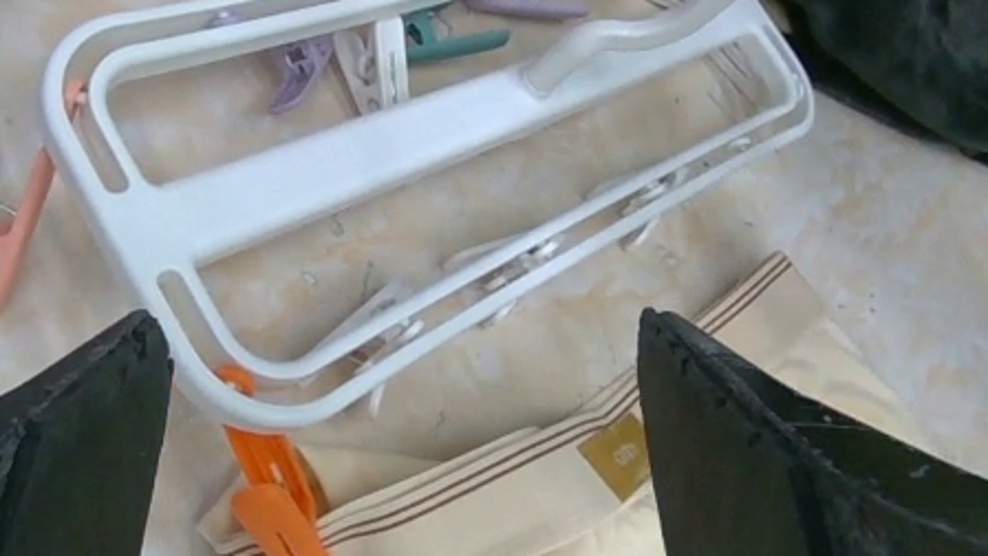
Does the small yellowish label at (611, 448) sit on the left-hand side of the gripper in this picture? no
Should the hand be moved left or right to match up with the orange clip at (274, 508)? My answer: left.
how far do I still have to push forward to be even with the small yellowish label at (611, 448)
Roughly is fine. 7cm from the fingertips.
Along the approach direction, how far must the gripper still advance to reach the orange clip at (274, 508)? Roughly is fine. About 2cm.
